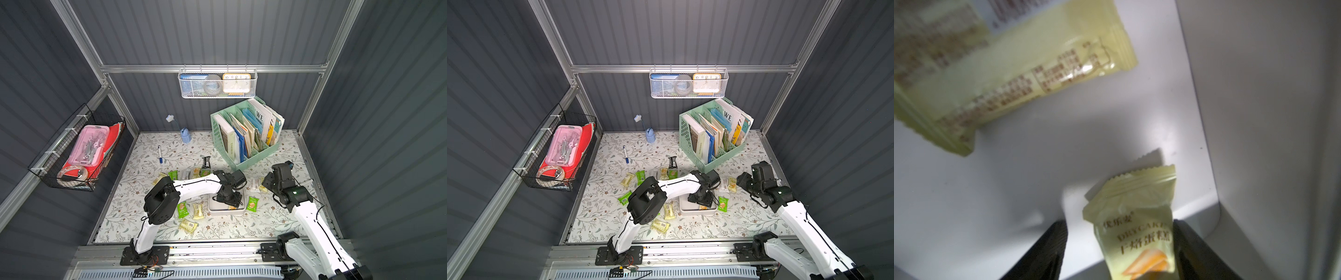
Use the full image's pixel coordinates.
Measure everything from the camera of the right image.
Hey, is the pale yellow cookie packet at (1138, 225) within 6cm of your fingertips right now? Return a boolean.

true

